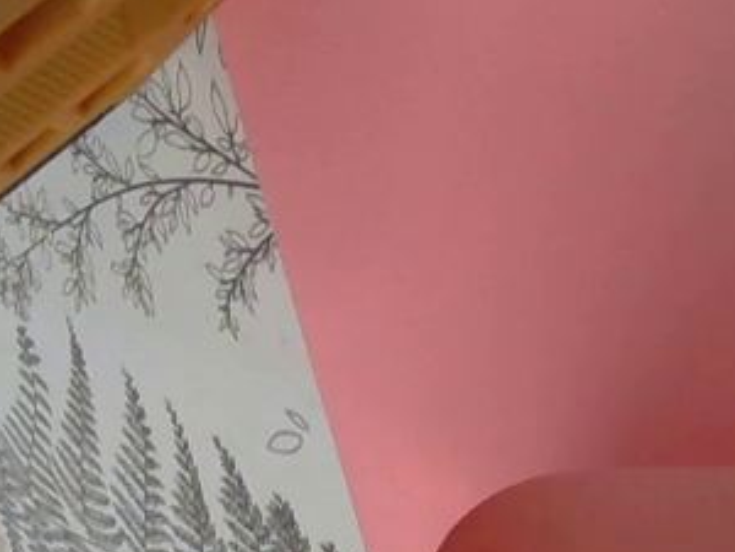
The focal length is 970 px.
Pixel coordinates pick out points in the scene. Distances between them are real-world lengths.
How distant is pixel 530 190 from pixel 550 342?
1.6 centimetres

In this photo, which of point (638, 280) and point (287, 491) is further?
point (287, 491)

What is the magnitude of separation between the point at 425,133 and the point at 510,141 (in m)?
0.011

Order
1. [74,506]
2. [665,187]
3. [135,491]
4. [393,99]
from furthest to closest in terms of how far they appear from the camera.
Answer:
[74,506], [135,491], [393,99], [665,187]

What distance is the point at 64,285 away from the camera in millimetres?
175

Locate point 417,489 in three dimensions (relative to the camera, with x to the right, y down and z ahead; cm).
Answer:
(0.6, 2.6, 11.8)

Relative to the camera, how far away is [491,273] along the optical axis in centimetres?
9.9

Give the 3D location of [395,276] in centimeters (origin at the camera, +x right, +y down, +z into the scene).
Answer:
(0.3, 0.0, 11.0)

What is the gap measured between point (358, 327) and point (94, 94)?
0.133ft

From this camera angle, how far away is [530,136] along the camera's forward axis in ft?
0.296

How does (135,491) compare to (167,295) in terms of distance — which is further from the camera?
(135,491)

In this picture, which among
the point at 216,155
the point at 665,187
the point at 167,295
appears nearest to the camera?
the point at 665,187

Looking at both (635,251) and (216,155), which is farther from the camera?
(216,155)

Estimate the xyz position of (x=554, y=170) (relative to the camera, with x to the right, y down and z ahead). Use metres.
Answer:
(0.017, -0.010, 0.089)

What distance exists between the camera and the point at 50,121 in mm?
105

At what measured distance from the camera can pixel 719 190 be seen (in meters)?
0.078

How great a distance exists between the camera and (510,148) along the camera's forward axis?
0.092 m

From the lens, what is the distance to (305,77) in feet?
0.363

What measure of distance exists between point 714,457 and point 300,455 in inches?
2.63

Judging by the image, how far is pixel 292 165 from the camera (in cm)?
11.7

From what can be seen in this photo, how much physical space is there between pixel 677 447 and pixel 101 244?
0.103 m

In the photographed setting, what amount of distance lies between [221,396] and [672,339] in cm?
8.1

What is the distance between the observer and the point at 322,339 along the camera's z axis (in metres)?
0.123
